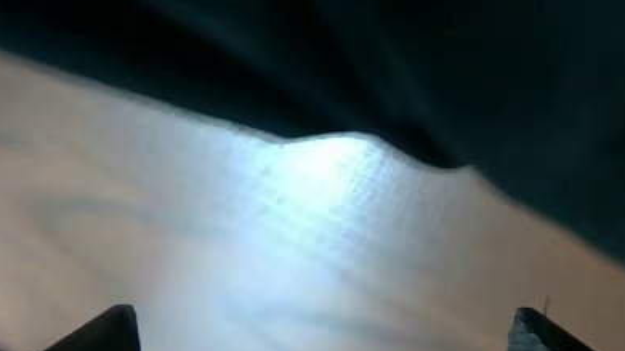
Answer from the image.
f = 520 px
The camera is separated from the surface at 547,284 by 0.170m.
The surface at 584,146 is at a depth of 0.138m.
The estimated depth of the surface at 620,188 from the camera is 0.142m.
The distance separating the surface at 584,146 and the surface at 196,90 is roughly 0.115m.
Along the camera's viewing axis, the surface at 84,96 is 0.183m out.
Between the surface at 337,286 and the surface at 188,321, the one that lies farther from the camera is the surface at 188,321.
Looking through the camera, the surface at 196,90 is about 0.165m away.
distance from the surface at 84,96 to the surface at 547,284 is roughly 0.170m
